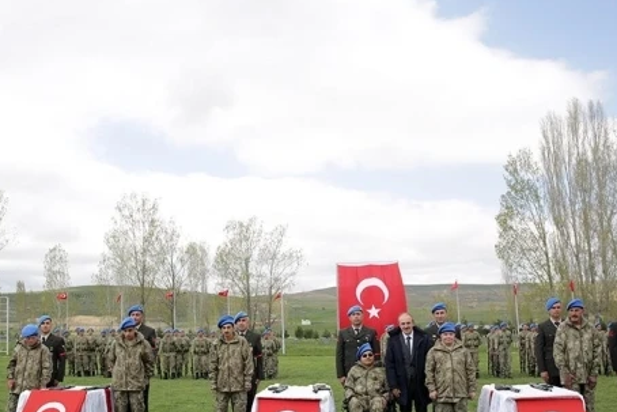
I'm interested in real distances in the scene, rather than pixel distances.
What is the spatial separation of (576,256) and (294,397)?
30751mm

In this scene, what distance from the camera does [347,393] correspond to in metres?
8.97

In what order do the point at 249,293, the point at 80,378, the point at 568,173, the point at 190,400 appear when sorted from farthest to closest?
the point at 249,293, the point at 568,173, the point at 80,378, the point at 190,400

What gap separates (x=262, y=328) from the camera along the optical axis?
42575 millimetres

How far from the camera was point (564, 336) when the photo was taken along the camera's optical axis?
30.7 feet

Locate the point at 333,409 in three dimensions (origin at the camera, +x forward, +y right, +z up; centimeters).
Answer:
(895, 34, -281)

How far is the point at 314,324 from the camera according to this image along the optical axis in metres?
76.2

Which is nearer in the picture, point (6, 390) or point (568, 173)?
point (6, 390)

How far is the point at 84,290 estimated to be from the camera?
73.8 meters

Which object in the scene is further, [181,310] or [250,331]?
[181,310]

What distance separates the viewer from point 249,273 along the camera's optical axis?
1762 inches

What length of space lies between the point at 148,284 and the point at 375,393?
34395mm

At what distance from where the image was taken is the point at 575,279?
35219 millimetres

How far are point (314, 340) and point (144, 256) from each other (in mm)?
17437

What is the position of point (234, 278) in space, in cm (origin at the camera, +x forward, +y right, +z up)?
(4486, -516, -501)

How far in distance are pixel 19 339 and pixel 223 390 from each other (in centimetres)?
333

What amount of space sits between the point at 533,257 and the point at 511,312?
2035 cm

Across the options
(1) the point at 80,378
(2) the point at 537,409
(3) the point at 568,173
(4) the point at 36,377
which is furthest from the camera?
(3) the point at 568,173

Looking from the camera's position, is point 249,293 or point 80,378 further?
point 249,293

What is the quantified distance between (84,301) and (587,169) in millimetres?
59589

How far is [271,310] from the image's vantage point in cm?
4479

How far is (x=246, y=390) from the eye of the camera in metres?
9.42

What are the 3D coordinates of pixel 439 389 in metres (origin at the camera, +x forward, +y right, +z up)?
(8.76, 1.74, -2.45)
